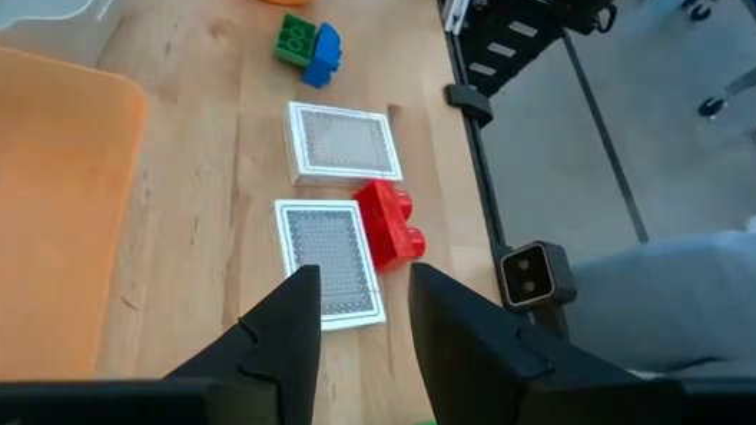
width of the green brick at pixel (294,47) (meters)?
I'd put it at 0.031 m.
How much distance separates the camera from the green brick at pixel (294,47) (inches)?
Its depth is about 15.6 in.
